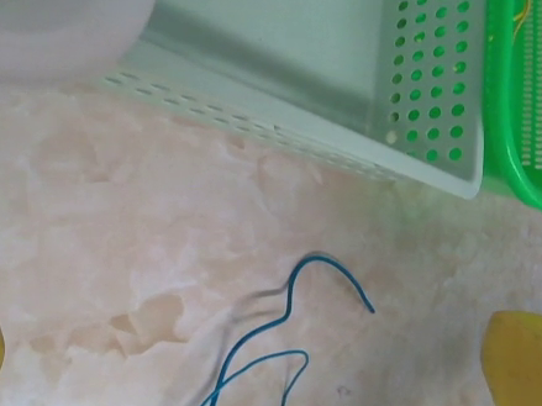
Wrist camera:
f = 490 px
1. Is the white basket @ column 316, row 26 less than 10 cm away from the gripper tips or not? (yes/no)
no
